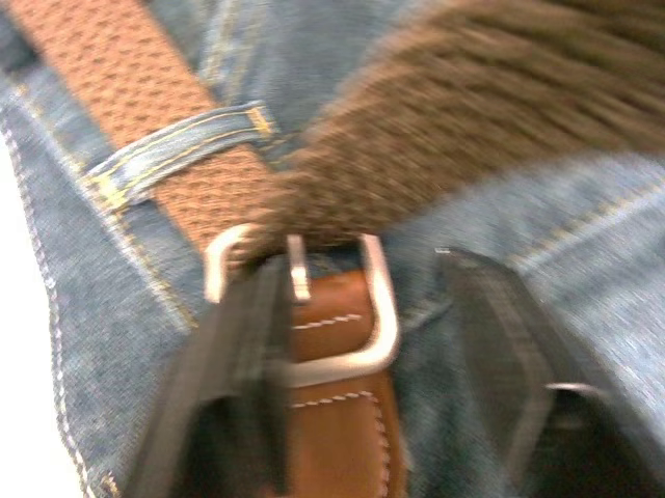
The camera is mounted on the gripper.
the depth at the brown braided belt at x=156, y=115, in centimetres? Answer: 12 cm
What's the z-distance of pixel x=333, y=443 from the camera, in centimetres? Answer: 9 cm
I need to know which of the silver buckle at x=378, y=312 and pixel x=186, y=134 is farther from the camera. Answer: pixel x=186, y=134
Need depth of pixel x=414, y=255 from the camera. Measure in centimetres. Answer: 10 cm
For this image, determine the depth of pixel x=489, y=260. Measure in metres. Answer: 0.09 m
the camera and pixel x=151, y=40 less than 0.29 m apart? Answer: yes
